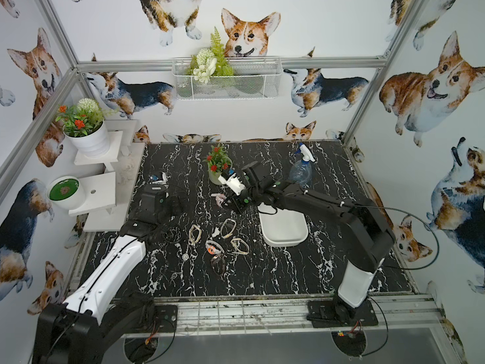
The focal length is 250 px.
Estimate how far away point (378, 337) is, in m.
0.72
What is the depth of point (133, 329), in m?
0.69
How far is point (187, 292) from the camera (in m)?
0.81
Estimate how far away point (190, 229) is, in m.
0.93
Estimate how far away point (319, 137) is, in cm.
128.7
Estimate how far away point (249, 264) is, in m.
0.86
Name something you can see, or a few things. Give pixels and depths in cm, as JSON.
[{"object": "black watch", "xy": [218, 262], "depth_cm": 86.7}, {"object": "beige watch", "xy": [191, 238], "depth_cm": 91.6}, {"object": "orange white watch", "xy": [213, 248], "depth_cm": 86.8}, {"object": "beige watch", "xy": [227, 227], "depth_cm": 94.8}, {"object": "white stepped shelf", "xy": [100, 195], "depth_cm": 86.0}]
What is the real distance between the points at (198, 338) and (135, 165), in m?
0.74
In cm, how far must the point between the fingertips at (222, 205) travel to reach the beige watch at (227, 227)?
12.2
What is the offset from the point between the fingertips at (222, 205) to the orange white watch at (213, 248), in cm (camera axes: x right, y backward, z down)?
-3.3, 1.3, 15.0
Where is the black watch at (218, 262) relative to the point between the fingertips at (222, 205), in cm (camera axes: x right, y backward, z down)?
-1.3, 1.3, 19.9
